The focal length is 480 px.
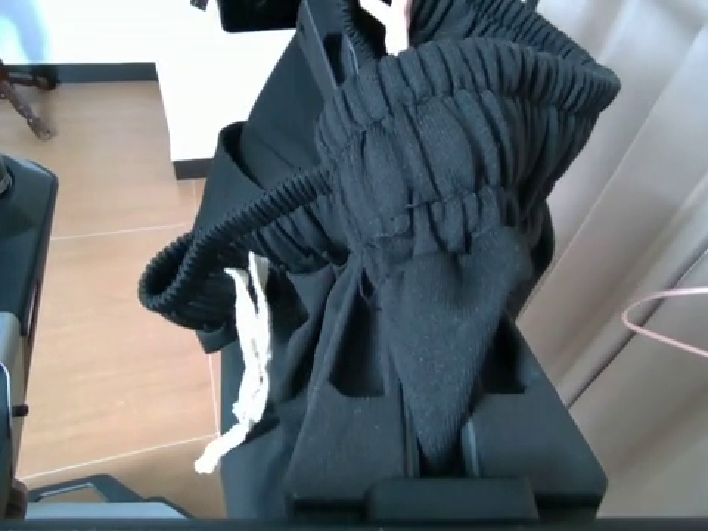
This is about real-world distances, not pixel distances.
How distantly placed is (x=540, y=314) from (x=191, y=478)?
3.011 feet

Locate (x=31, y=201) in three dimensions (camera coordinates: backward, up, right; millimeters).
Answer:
(-505, 67, -334)

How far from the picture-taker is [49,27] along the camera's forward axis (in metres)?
2.000

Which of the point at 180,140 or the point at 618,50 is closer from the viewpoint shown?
the point at 618,50

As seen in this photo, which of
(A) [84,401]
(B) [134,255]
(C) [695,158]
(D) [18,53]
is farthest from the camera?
(D) [18,53]

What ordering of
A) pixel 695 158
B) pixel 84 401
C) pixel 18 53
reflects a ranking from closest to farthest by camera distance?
pixel 695 158 < pixel 84 401 < pixel 18 53

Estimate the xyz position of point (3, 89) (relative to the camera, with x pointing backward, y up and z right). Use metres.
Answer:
(-1.860, 0.675, -1.337)

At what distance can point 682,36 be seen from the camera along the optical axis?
61.5 cm

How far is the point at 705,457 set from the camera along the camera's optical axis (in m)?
0.743

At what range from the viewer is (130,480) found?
1133 mm

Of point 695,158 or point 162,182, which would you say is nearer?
point 695,158

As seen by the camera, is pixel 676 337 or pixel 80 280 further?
pixel 80 280

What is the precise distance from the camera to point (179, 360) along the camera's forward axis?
135.0cm

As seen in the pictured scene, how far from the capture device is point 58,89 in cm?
212.2

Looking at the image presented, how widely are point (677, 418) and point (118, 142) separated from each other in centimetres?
203.6

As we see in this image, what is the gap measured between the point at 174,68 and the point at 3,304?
4.358 feet

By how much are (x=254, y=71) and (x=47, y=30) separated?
1.043 metres

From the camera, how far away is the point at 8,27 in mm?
1947

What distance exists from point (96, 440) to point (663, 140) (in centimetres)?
134.9

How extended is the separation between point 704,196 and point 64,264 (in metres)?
1.647

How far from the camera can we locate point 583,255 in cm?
91.1

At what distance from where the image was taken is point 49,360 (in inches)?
50.99

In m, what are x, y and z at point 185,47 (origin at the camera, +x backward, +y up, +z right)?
(-1.513, 0.688, -0.530)
